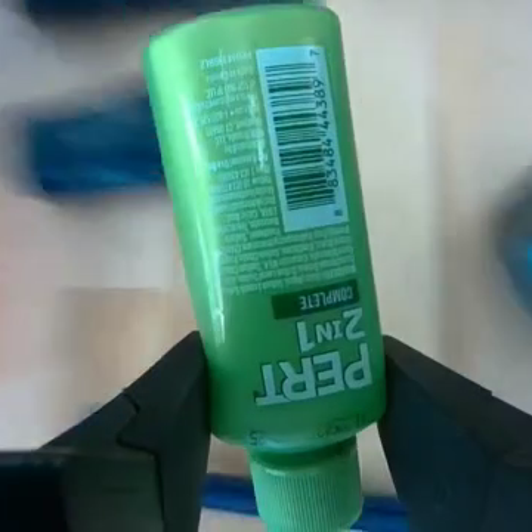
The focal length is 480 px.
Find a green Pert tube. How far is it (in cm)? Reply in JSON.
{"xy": [266, 223], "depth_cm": 8.1}
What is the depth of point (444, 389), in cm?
7.7
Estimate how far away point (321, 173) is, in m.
0.082
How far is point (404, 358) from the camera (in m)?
0.091
